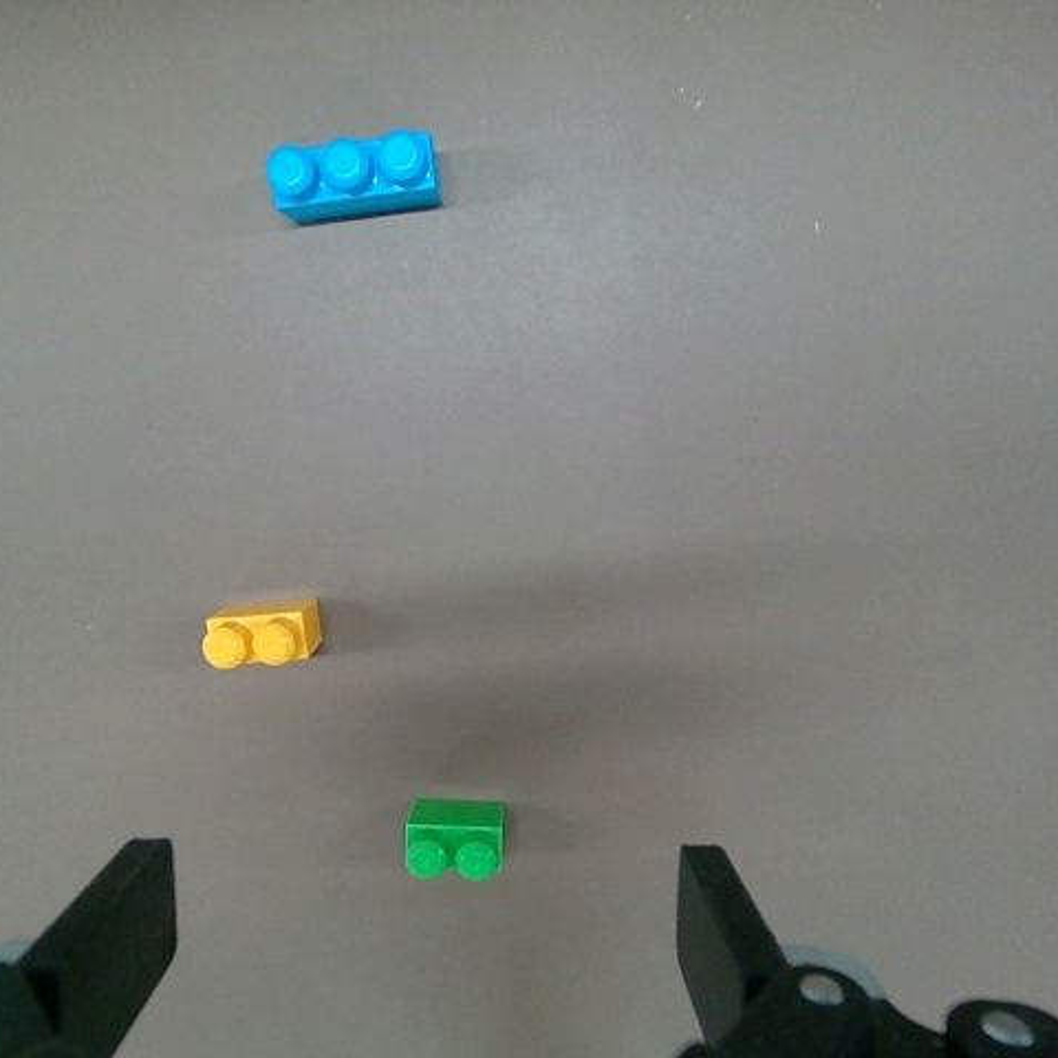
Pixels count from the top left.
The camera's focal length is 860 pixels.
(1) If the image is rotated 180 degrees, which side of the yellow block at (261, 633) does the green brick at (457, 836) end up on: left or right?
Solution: left
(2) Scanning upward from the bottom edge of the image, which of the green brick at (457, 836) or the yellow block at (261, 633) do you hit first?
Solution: the green brick
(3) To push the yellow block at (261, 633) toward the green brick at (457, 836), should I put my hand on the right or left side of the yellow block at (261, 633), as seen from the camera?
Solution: left
